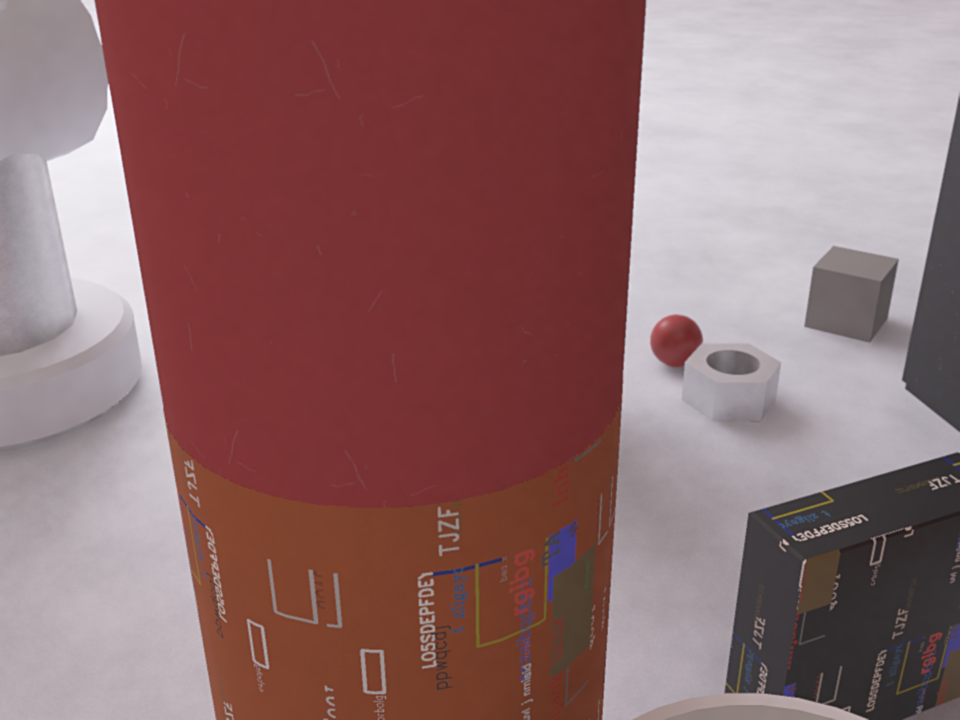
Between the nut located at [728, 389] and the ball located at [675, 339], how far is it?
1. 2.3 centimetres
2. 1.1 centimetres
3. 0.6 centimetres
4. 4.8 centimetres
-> 4
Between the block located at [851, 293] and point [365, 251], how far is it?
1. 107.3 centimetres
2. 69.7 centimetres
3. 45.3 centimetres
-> 3
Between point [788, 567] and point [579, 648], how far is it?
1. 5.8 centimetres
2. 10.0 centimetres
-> 2
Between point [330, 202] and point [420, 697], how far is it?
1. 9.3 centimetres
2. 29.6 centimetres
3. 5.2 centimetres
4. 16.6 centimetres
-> 1
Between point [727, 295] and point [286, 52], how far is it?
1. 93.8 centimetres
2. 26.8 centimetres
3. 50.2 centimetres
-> 3
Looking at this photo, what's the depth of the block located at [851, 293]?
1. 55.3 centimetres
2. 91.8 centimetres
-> 1
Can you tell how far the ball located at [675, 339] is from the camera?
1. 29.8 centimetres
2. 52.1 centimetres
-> 2
